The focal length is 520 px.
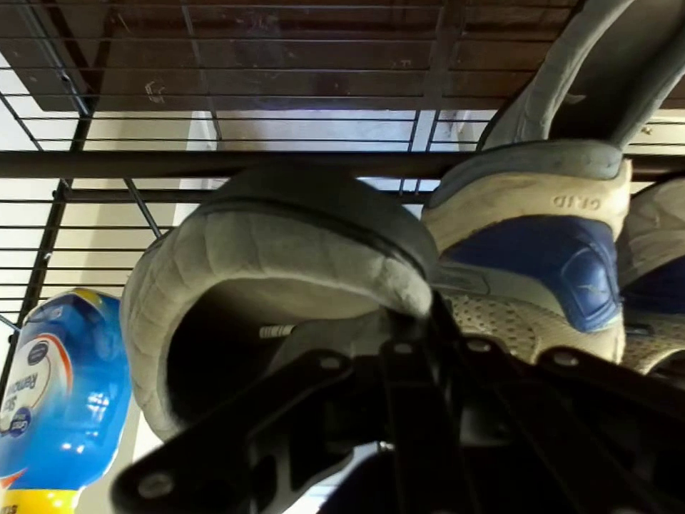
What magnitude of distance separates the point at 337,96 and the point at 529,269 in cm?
50.5

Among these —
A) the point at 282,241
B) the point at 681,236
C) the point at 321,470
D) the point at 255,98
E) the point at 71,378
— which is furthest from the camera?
the point at 255,98

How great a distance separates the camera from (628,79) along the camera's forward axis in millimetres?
409

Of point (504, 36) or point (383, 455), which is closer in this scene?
point (383, 455)

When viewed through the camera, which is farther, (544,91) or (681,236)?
(544,91)

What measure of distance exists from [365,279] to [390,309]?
0.012 m

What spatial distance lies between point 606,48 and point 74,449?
0.486m

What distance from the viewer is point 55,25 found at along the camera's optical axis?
58.2 cm

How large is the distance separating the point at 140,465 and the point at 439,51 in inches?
24.33

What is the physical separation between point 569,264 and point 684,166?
0.122m

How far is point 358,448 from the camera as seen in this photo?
0.412ft

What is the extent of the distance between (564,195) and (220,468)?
0.196 m

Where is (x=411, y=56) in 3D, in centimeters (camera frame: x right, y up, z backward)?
(8.1, 23.8, -62.8)

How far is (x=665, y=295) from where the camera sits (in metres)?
0.279

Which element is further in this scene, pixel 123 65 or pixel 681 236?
pixel 123 65

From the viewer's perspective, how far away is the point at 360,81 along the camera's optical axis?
0.660 m

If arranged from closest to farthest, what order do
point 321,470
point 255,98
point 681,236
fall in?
point 321,470
point 681,236
point 255,98

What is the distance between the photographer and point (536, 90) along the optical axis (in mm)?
407

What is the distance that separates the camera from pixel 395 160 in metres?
0.280

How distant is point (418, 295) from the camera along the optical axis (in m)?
0.147

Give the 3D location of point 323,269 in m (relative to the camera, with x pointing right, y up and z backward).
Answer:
(-0.005, -0.003, -0.144)

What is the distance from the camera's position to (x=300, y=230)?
14.4cm

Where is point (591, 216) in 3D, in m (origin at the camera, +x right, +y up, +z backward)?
(0.107, 0.017, -0.231)
